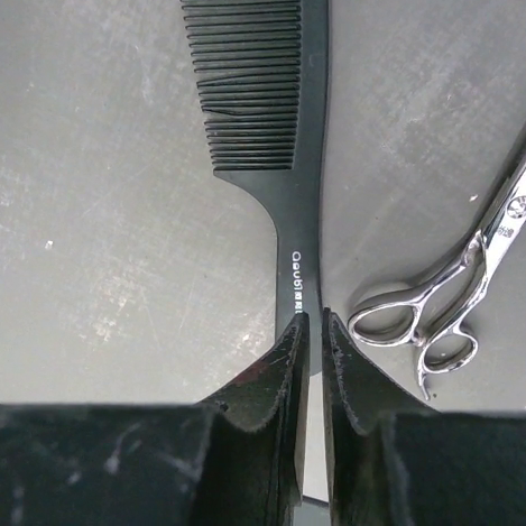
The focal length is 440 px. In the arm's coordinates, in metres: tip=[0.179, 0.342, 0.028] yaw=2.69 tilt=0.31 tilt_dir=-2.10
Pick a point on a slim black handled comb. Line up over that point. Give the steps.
Slim black handled comb: pixel (258, 38)
Going straight down, the gripper lands at: (316, 293)
Gap right in the picture ≈ -0.015 m
Gap up in the picture ≈ 0.085 m
Picture right, in the arm's axes = (cos(yaw), sin(yaw)) = (cos(2.69), sin(2.69)) = (-0.900, 0.436)
Picture up, in the arm's axes = (-sin(yaw), cos(yaw)) = (-0.436, -0.900)
Move = gap right × picture right + gap up × picture up = -0.015 × (-0.900, 0.436) + 0.085 × (-0.436, -0.900) = (-0.024, -0.083) m
Goal = tip + move = (0.179, 0.342) + (-0.024, -0.083) = (0.155, 0.259) m
Distance to move = √((-0.024)² + (-0.083)²) = 0.086 m
Already lined up (within 0.02 m)? 0.086 ≥ 0.02, so no
